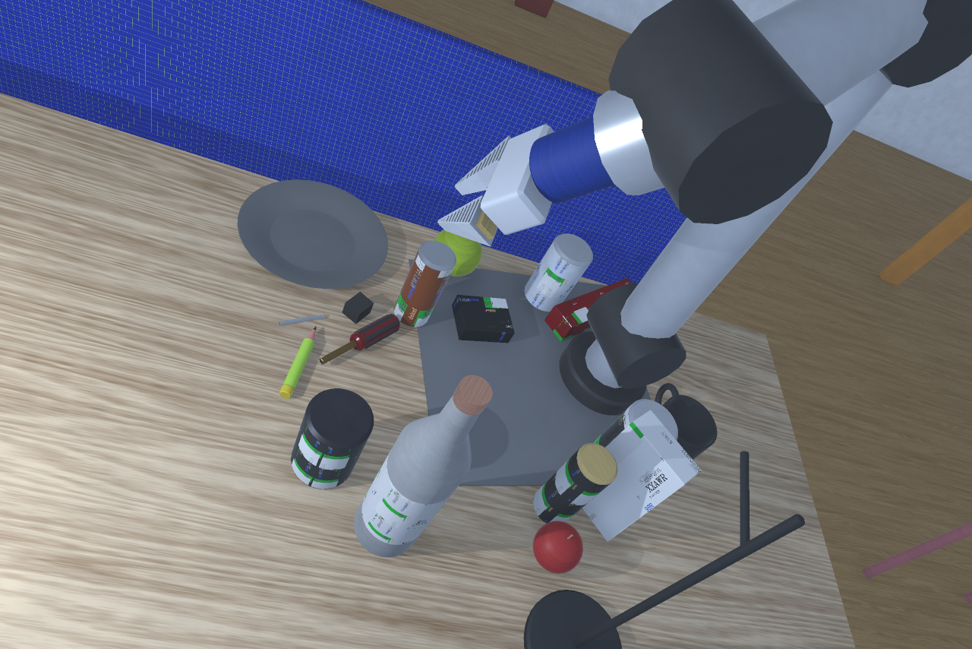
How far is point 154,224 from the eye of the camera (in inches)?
36.52

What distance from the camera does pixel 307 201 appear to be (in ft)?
3.437

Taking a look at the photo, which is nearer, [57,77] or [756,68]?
[756,68]

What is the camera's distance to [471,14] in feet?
10.315

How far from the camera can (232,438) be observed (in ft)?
2.581

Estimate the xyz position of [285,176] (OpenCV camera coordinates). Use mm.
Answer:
(-416, -306, 1402)

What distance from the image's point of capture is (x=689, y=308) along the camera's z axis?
86.8 centimetres

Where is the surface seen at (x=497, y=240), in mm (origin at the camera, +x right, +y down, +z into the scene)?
(26, -187, 1510)

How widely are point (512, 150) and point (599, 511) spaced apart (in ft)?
1.665

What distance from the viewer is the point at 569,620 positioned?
0.788 m

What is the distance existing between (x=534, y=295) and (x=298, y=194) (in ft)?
1.311

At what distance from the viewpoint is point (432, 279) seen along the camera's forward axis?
2.948ft

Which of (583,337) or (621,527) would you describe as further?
(583,337)

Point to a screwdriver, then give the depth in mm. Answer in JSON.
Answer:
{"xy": [367, 336], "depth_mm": 913}

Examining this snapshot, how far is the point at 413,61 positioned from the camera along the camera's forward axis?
1197mm

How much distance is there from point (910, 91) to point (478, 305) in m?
3.925

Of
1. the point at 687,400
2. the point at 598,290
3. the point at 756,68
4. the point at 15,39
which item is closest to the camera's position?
the point at 756,68

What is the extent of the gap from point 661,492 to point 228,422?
51.2 centimetres
